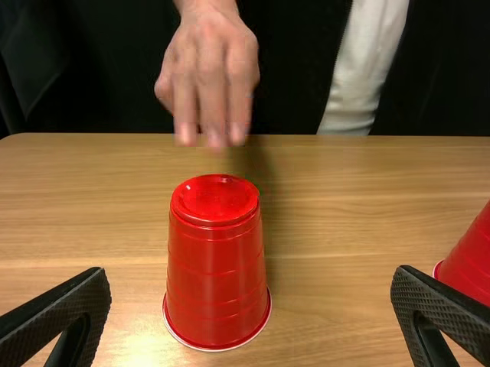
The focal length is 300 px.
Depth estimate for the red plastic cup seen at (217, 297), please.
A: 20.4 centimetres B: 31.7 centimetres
A
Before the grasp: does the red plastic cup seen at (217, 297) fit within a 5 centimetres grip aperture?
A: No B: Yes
A
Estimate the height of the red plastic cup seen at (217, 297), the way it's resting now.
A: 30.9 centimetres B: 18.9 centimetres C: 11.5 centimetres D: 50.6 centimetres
C
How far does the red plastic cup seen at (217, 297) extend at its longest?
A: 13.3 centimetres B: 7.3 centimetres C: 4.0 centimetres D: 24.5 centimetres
A
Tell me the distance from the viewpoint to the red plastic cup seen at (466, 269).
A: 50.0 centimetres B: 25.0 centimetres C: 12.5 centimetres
B
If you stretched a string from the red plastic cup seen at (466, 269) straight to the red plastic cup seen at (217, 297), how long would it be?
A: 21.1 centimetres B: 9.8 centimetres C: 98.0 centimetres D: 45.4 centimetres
A
